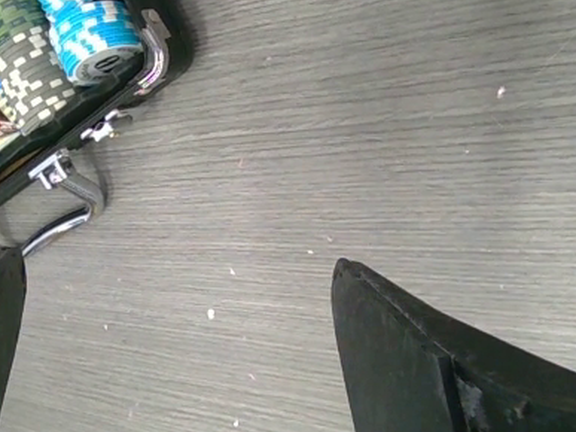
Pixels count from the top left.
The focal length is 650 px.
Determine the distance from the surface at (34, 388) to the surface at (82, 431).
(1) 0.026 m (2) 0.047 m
(2)
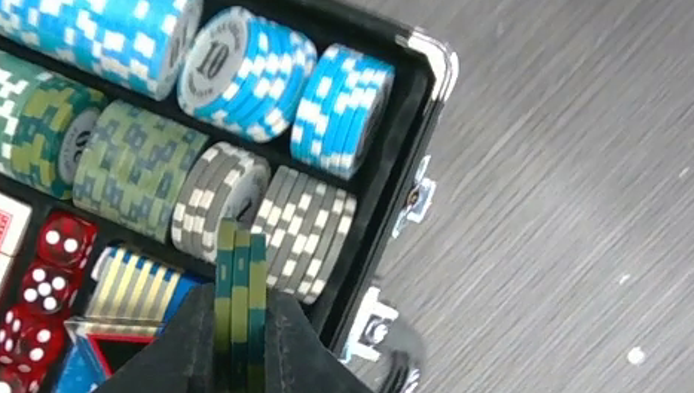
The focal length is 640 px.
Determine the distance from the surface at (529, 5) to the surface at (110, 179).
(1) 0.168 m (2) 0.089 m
(1)
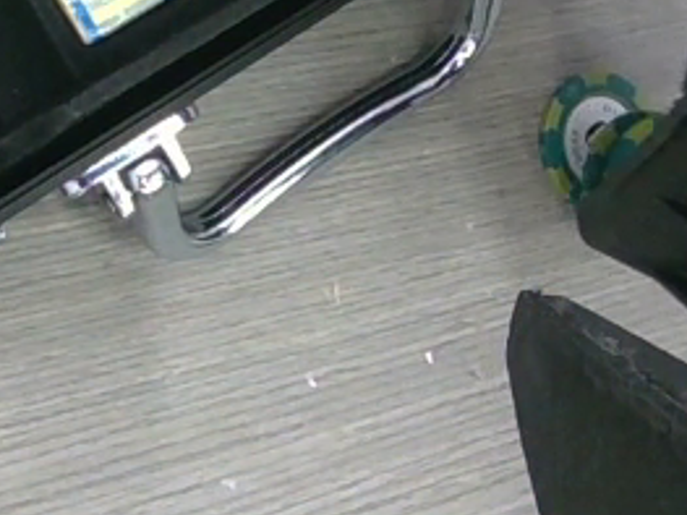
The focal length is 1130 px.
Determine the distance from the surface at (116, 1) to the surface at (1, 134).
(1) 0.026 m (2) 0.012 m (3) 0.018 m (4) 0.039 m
(4)
